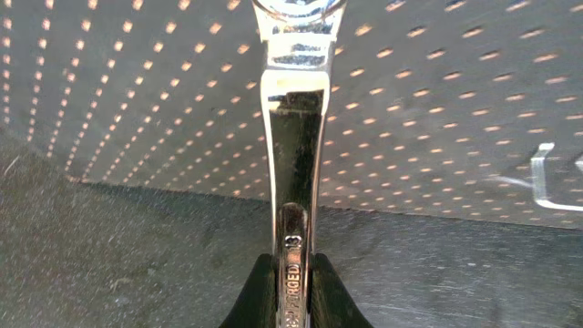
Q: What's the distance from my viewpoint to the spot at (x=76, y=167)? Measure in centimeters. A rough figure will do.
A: Roughly 32 centimeters.
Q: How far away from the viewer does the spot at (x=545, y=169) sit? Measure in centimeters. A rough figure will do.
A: I'd estimate 21 centimeters.
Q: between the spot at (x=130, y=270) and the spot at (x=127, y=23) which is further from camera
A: The spot at (x=130, y=270) is further.
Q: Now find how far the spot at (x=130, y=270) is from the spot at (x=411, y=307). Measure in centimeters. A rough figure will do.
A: I get 27 centimeters.
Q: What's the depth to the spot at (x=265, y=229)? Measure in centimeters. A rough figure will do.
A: About 30 centimeters.
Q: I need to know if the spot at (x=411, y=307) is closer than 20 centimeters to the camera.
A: No
